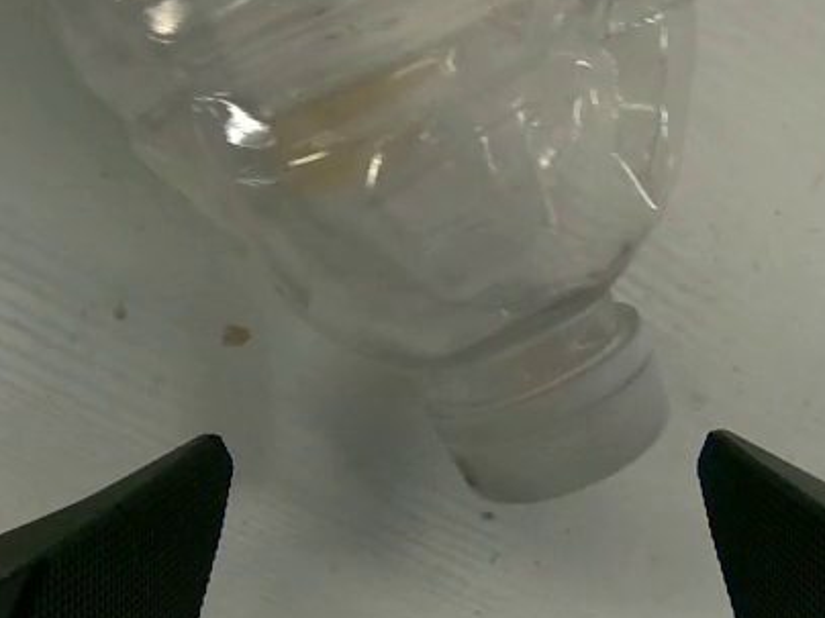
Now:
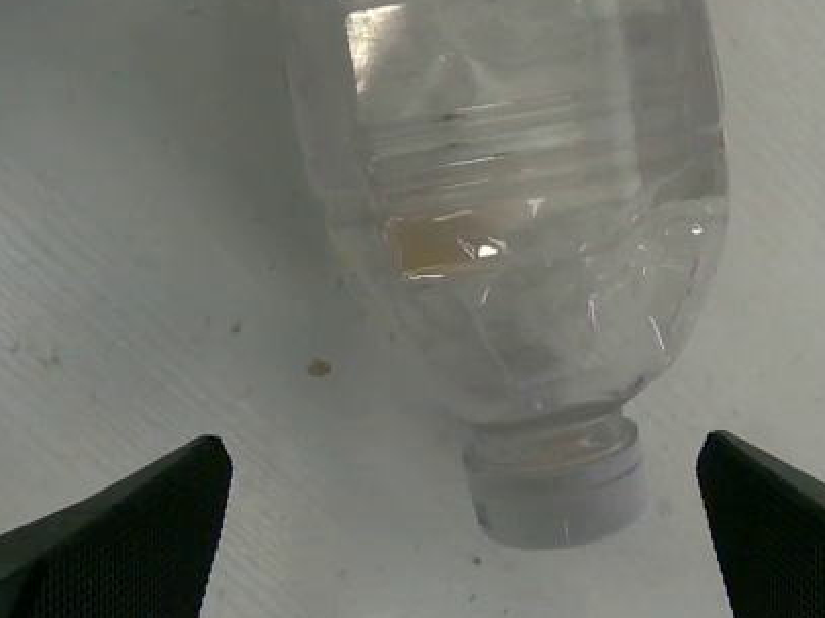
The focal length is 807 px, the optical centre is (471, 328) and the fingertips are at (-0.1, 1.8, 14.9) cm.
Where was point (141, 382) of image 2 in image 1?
[25, 405]
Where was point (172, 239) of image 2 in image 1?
[9, 225]
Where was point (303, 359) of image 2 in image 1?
[212, 330]
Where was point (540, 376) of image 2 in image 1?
[490, 275]
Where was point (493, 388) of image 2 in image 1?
[433, 308]
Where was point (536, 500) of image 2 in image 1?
[530, 436]
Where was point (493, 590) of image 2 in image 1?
[516, 544]
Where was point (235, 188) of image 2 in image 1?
[69, 143]
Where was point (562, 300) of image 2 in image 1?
[492, 167]
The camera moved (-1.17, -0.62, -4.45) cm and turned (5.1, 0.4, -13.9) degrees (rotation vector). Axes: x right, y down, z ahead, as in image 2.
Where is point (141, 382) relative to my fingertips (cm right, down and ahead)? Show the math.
Same point in image 1: (25, 405)
Lens distortion: small
Corrected for the turn = (25, 405) rotated by (-5.1, -0.4, 13.9) degrees = (1, 366)
Disparity in x = 1 − 141 = -140 px
Pixels from centre = 1 − 471 = -470 px
Depth = (focal length × move right − pixels from centre × move ahead) ÷ disparity = (807 × (-1.17) − (-470) × (-4.45)) ÷ (-140) = (-944.19 − 2091.5) ÷ (-140) = -3035.69 ÷ (-140) = 21.7 cm
Right of the camera = (x − centre x) × depth ÷ focal length = (141 − 471) × 21.7 ÷ 807 = -8.9 cm
Down from the camera = (y − centre y) × depth ÷ focal length = (382 − 328) × 21.7 ÷ 807 = 1.5 cm
From the fingertips = (right, down, depth) − fingertips = (-8.9, 1.5, 21.7) − (-0.1, 1.8, 14.9) = (-8.8, -0.3, 6.8) cm
If I closed now, would that point be between the fingertips? no
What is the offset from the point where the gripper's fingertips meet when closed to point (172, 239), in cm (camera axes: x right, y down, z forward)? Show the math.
Same point in image 1: (9, 225)
Lens distortion: small
Corrected for the turn = (9, 225) rotated by (-5.1, -0.4, 13.9) degrees = (37, 189)
Disparity in x = 37 − 172 = -135 px
Pixels from centre = 37 − 471 = -434 px
Depth = (focal length × move right − pixels from centre × move ahead) ÷ disparity = (807 × (-1.17) − (-434) × (-4.45)) ÷ (-135) = (-944.19 − 1931.3) ÷ (-135) = -2875.49 ÷ (-135) = 21.3 cm
Right of the camera = (x − centre x) × depth ÷ focal length = (172 − 471) × 21.3 ÷ 807 = -7.9 cm
Down from the camera = (y − centre y) × depth ÷ focal length = (239 − 328) × 21.3 ÷ 807 = -2.3 cm
From the fingertips = (right, down, depth) − fingertips = (-7.9, -2.3, 21.3) − (-0.1, 1.8, 14.9) = (-7.8, -4.1, 6.4) cm
If I closed now, would that point be between the fingertips? no
